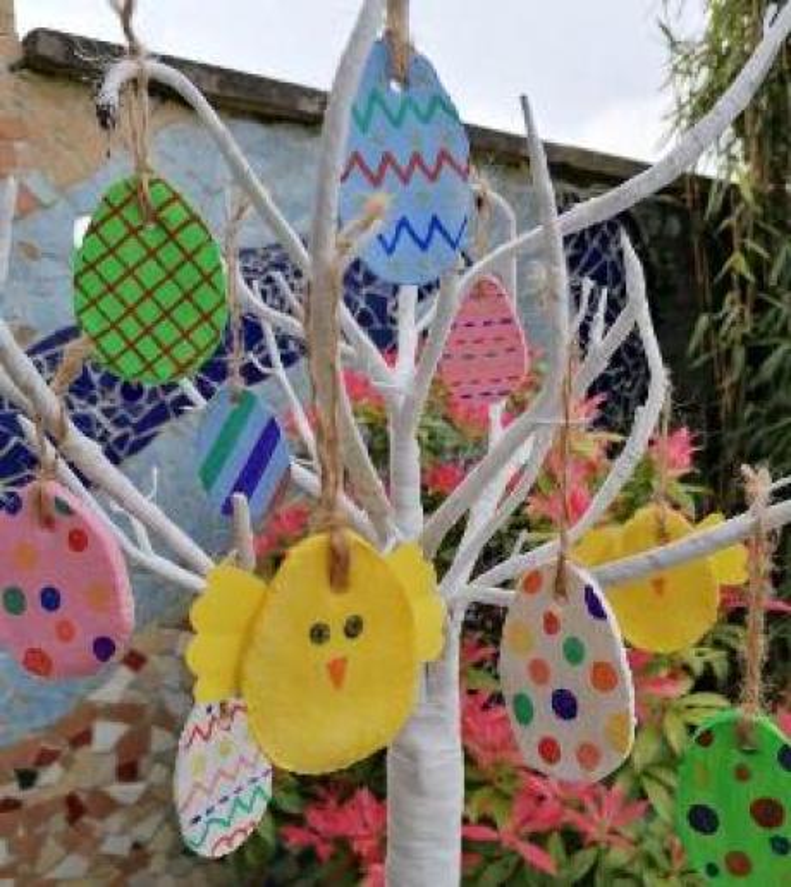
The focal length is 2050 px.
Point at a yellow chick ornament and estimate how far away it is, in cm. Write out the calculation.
Position in the image: (318, 650)
Edge pixels: (195, 688), (442, 616)
Size in pixels = √((442 − 195)² + (688 − 616)²) = 257 px
Actual size ≈ 8.2 cm
Depth = focal length × actual size / size in pixels = 2050 × 8.2 / 257 = 65.4 cm
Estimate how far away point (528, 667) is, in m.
0.727
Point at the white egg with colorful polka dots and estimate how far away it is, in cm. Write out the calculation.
Position in the image: (566, 678)
Edge pixels: (549, 566), (583, 781)
Size in pixels = √((583 − 549)² + (781 − 566)²) = 218 px
Actual size ≈ 7.6 cm
Depth = focal length × actual size / size in pixels = 2050 × 7.6 / 218 = 71.5 cm
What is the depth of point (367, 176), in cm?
73.1
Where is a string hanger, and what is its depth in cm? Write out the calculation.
Position in the image: (331, 411)
Edge pixels: (331, 583), (375, 195)
Size in pixels = √((375 − 331)² + (583 − 195)²) = 390 px
Actual size ≈ 12.3 cm
Depth = focal length × actual size / size in pixels = 2050 × 12.3 / 390 = 64.7 cm
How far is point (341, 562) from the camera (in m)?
0.648
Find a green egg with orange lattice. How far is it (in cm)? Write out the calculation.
Position in the image: (150, 284)
Edge pixels: (134, 177), (164, 382)
Size in pixels = √((164 − 134)² + (382 − 177)²) = 207 px
Actual size ≈ 7.6 cm
Depth = focal length × actual size / size in pixels = 2050 × 7.6 / 207 = 75.3 cm
